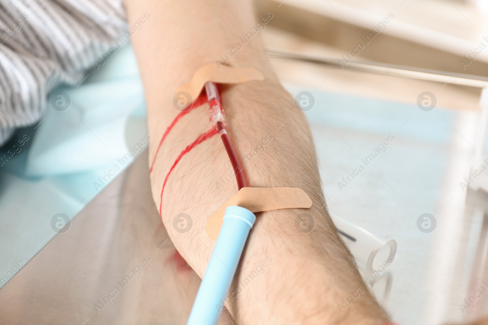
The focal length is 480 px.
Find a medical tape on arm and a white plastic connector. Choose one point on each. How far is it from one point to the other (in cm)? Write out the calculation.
Medical tape on arm: at (259, 203), depth ≈ 25.1 cm
White plastic connector: at (214, 104), depth ≈ 29.7 cm
Offset across the image ≈ 6.3 cm
Depth offset = 29.7 - 25.1 = 4.6 cm
Straight-line distance = sqrt(offset across the image^2 + depth offset^2) = sqrt(6.3^2 + 4.6^2) = 7.8 cm
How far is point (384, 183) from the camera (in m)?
0.381
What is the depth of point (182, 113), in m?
0.325
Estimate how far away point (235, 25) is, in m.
0.366
